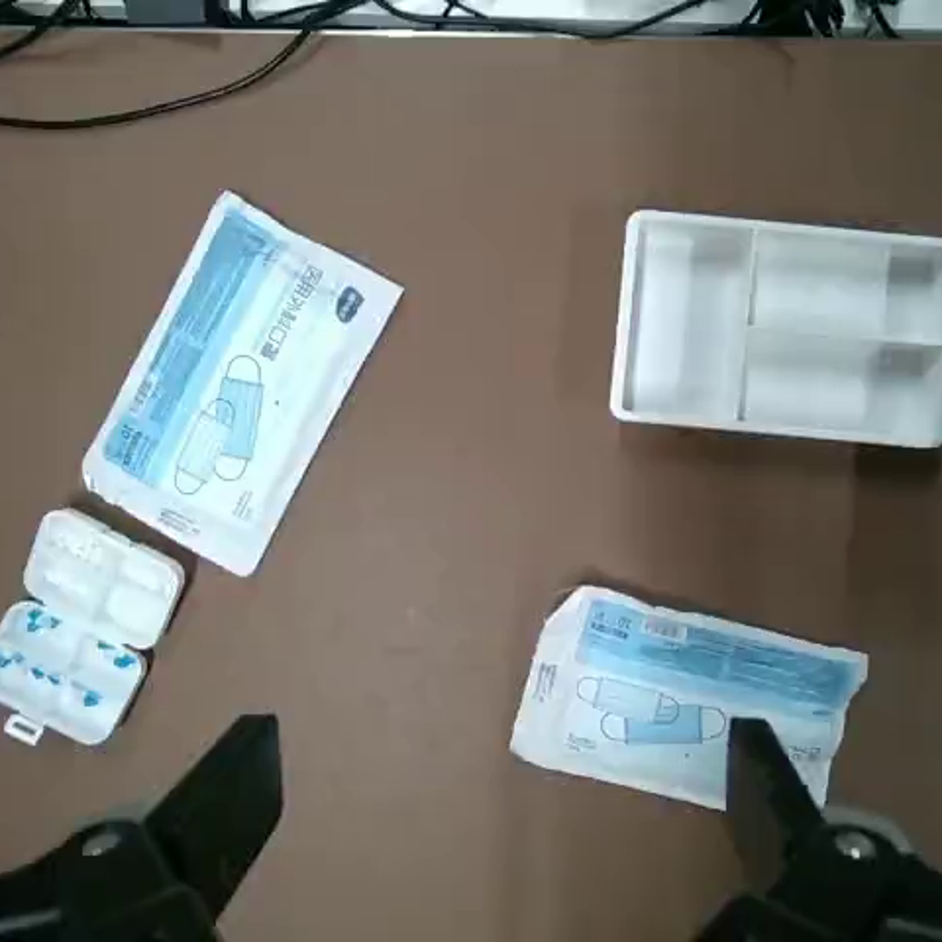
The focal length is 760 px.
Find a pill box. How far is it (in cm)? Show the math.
Pixel: (63, 662)
Edge pixels: (27, 743), (121, 536)
Apparent size = √((121 − 27)² + (743 − 536)²) = 227 px
Physical size ≈ 17.6 cm
Depth = focal length × physical size / apparent size = 760 × 17.6 / 227 = 58.9 cm
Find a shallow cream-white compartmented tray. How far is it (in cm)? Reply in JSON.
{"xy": [766, 328], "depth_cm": 54.6}
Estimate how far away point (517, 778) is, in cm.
58.5
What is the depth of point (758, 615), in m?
0.573
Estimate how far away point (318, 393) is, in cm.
55.6
